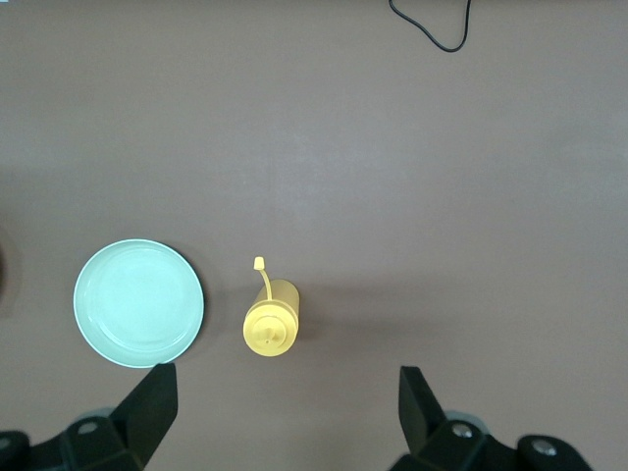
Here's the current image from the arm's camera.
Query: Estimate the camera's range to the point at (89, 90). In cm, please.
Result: The depth is 57.9 cm.
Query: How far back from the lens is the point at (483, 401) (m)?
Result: 0.603 m.
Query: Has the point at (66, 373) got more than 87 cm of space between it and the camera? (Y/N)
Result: N
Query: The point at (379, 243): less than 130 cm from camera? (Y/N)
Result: Y
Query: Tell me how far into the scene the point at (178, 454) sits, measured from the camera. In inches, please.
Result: 24.1 in or so.
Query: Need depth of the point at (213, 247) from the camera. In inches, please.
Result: The point at (213, 247) sits about 23.3 in away.
